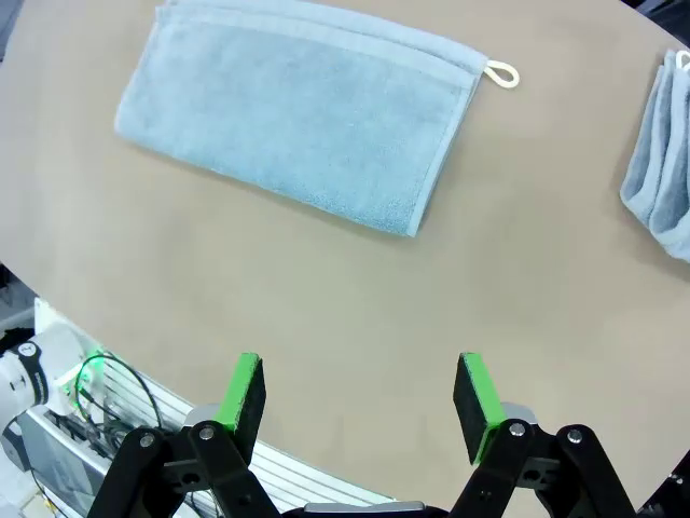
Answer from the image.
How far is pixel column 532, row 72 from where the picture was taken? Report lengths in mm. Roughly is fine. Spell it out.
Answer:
two hundred eighty-six millimetres
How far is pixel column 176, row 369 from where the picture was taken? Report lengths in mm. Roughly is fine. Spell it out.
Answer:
four hundred thirty-one millimetres
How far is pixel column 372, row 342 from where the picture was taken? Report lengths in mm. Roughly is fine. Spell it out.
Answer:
three hundred sixty-eight millimetres
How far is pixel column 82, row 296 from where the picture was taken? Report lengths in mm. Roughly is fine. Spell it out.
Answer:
four hundred forty-five millimetres
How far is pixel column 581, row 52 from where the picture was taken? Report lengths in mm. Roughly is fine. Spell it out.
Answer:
two hundred seventy millimetres
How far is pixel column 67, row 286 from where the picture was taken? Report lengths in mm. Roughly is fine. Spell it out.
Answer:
four hundred fifty millimetres
